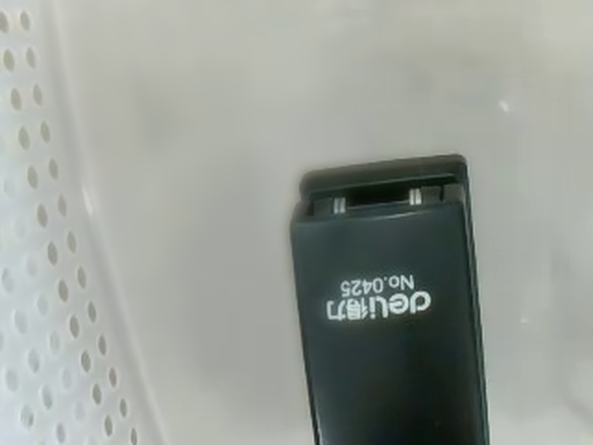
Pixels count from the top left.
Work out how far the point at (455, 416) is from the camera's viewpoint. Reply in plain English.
It's roughly 0.098 metres from the lens.
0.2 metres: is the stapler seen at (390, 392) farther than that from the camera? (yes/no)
No
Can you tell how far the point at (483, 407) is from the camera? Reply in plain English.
I'd say 0.100 metres.
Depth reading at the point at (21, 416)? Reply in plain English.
I'd say 0.174 metres.
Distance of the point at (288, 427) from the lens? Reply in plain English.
The camera is 0.227 metres from the point at (288, 427).
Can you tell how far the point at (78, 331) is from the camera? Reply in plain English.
0.206 metres, roughly.
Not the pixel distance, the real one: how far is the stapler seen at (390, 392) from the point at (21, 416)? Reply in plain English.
~0.123 metres
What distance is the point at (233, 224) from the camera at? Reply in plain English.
0.211 metres from the camera.
